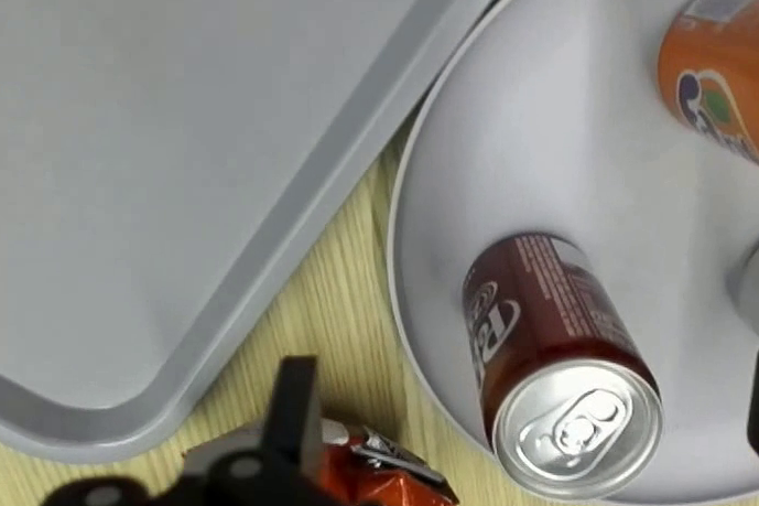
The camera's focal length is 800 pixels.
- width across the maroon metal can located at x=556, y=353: 5 cm.
